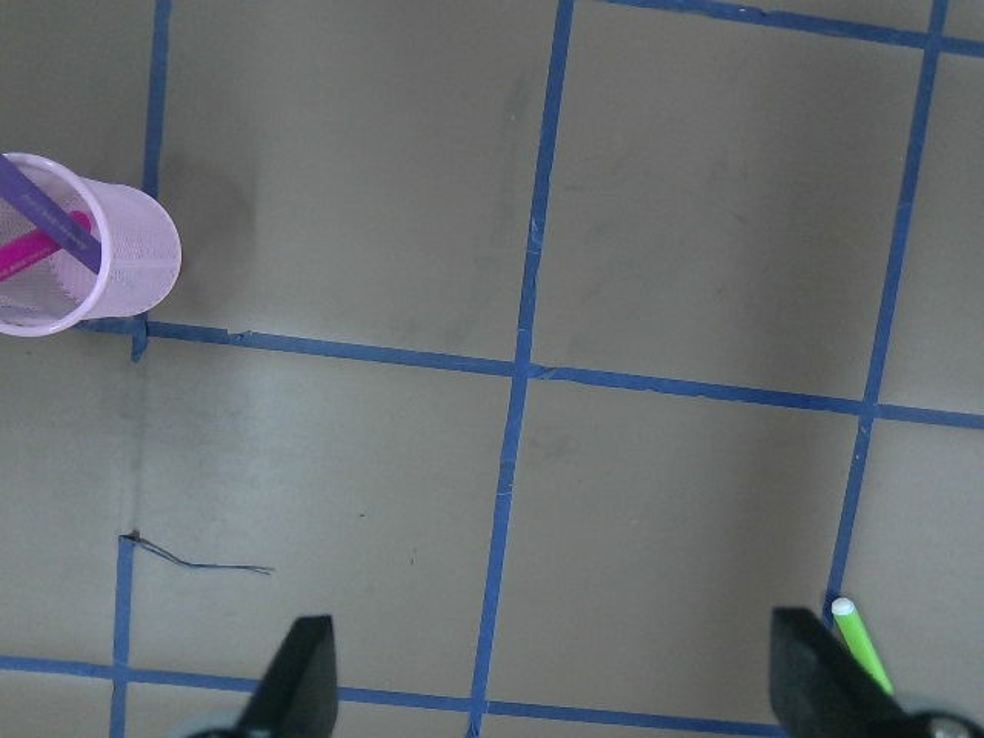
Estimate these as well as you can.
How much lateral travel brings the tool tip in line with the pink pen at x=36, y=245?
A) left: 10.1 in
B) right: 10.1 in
A

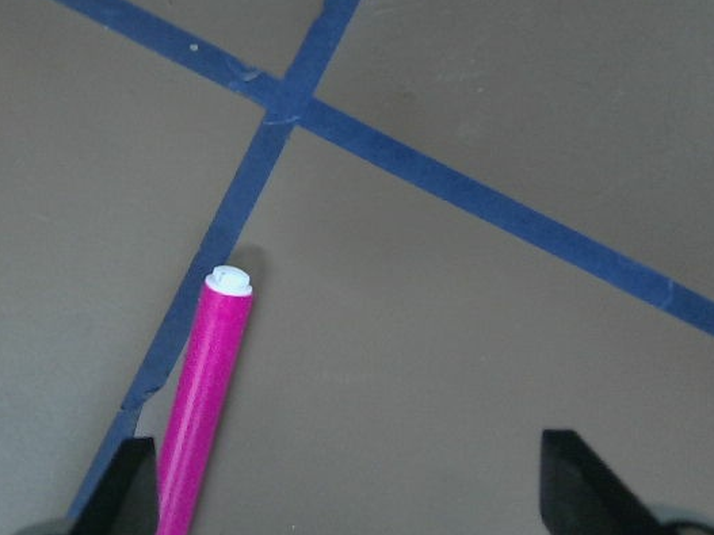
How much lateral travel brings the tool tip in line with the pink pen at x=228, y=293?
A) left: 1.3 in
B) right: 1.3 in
A

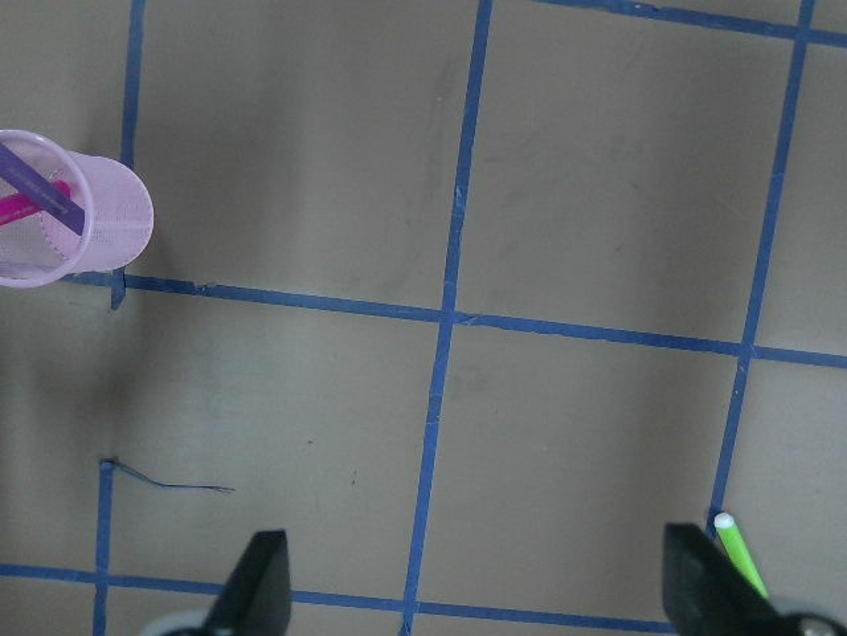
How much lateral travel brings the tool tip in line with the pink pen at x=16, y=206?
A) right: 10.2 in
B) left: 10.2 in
B

